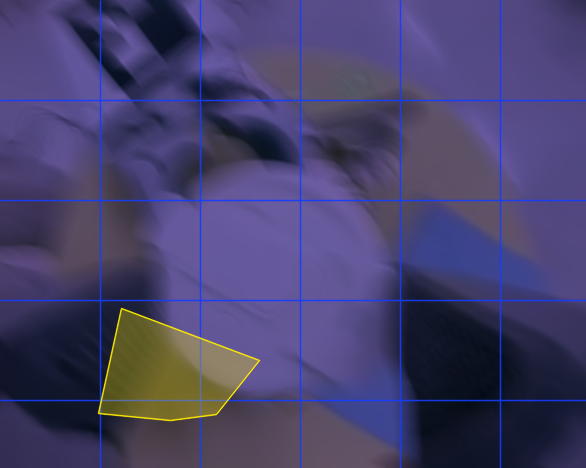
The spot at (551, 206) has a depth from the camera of 103.5 centimeters.
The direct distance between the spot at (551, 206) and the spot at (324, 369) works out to 133.7 centimeters.
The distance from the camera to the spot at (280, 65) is 33.4 centimeters.
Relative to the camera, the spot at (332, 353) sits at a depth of 11.6 centimeters.
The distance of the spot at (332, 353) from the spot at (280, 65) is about 32.6 centimeters.
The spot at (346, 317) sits 11.6 centimeters from the camera.
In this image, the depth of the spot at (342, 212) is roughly 11.4 centimeters.
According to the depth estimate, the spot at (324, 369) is 11.6 centimeters from the camera.
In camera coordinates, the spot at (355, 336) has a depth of 11.7 centimeters.
